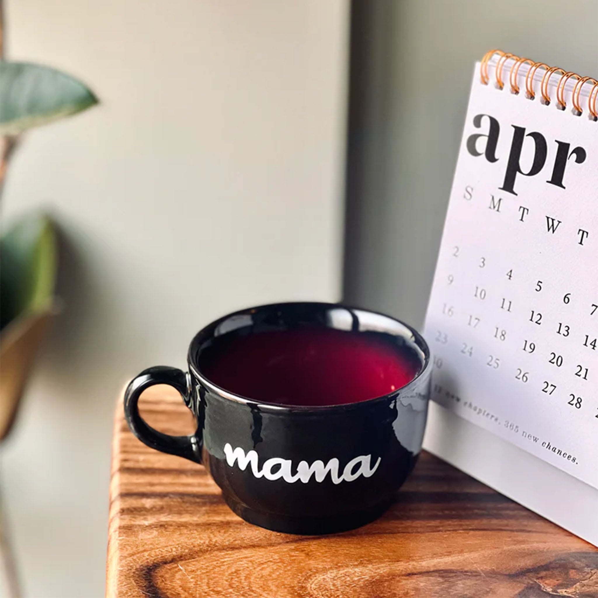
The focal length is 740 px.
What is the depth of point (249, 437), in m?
0.34
